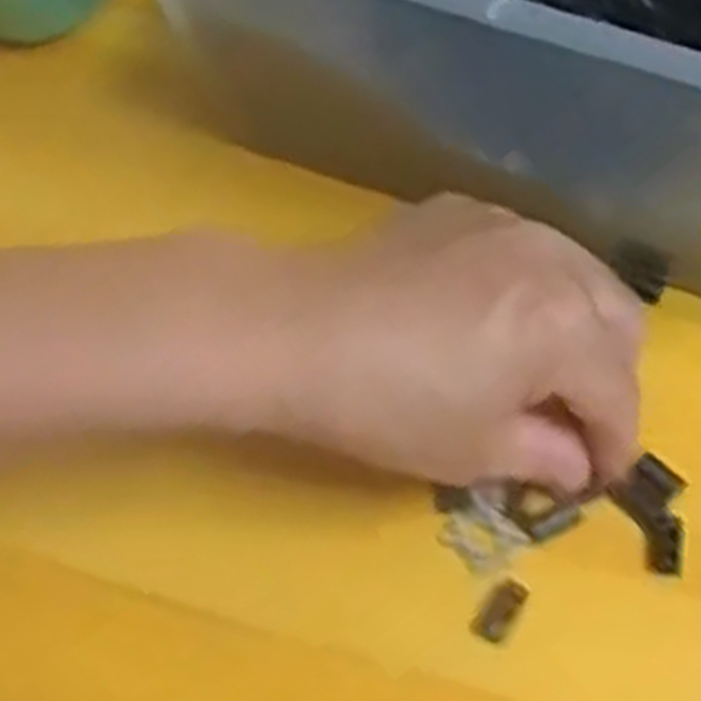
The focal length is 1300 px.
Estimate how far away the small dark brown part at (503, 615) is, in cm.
40.3
